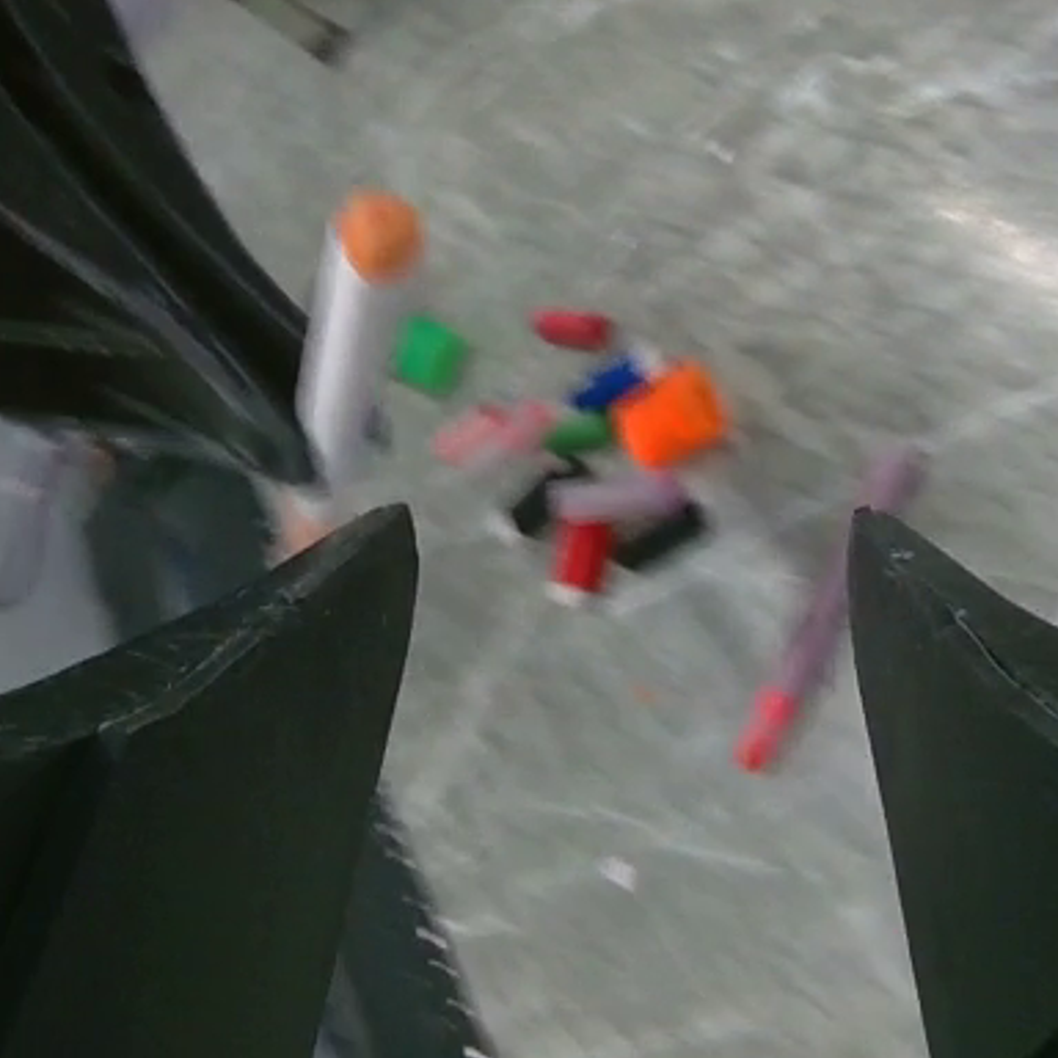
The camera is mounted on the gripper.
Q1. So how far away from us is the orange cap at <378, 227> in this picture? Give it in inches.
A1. Around 6.1in.

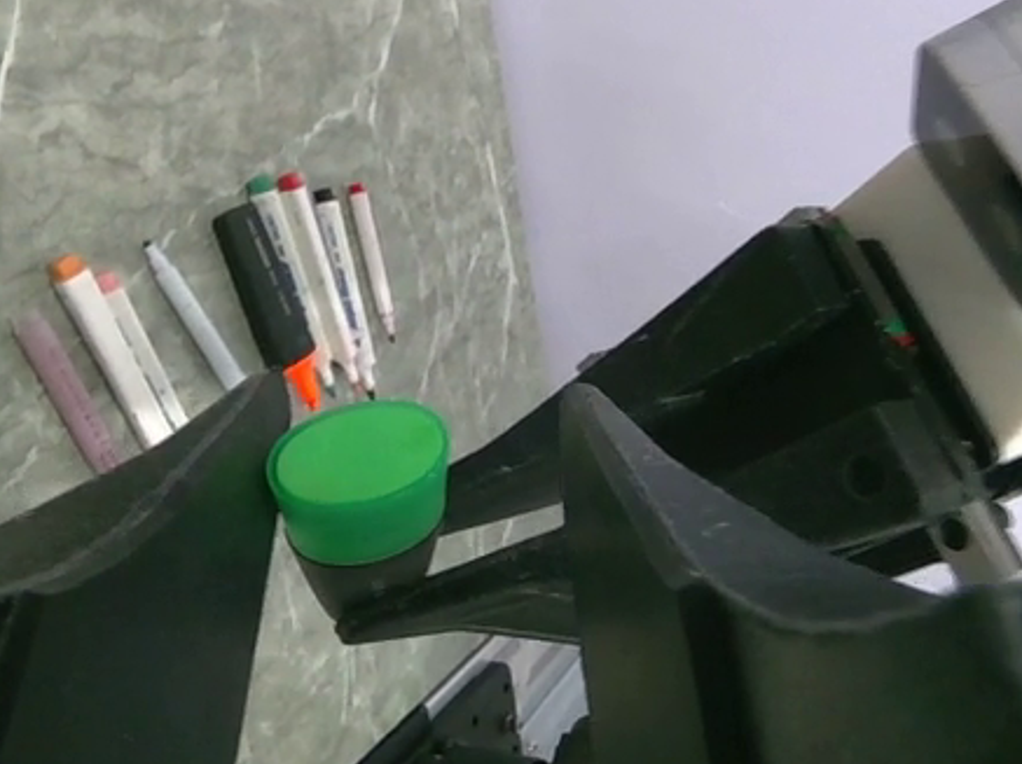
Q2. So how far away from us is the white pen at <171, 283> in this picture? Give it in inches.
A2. Around 14.4in.

